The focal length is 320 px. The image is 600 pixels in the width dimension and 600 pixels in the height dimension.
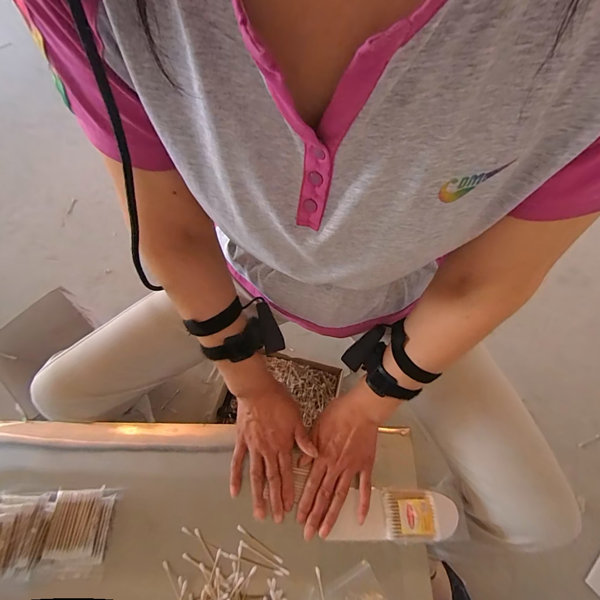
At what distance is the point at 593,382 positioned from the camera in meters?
1.017

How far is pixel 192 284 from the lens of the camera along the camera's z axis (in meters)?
0.349

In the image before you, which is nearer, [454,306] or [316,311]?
[454,306]

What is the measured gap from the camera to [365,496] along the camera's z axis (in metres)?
0.435

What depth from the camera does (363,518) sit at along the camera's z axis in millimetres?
431

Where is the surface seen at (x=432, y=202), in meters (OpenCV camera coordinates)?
(0.084, -0.062, 0.205)

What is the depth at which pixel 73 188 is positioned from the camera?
1.327 meters

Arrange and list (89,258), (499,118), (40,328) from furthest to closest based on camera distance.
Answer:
1. (89,258)
2. (40,328)
3. (499,118)

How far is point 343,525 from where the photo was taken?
434 mm

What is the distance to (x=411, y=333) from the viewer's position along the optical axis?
14.39 inches

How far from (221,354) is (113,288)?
93.7 centimetres

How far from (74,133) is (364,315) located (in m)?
1.666

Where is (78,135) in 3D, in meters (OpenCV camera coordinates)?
(-0.982, -0.728, 1.427)

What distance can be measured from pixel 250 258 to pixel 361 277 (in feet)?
0.570

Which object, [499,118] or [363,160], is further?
[363,160]

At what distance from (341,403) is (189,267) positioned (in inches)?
10.86

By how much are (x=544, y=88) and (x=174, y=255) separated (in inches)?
12.04

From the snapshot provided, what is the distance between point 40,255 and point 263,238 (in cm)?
127.6

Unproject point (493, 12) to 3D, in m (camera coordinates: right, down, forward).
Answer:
(0.081, -0.120, 0.134)

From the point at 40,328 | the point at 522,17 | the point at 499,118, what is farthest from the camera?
the point at 40,328

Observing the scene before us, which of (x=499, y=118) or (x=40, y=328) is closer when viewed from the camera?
(x=499, y=118)

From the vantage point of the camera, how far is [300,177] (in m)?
0.217

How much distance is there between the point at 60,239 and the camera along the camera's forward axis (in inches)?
47.05
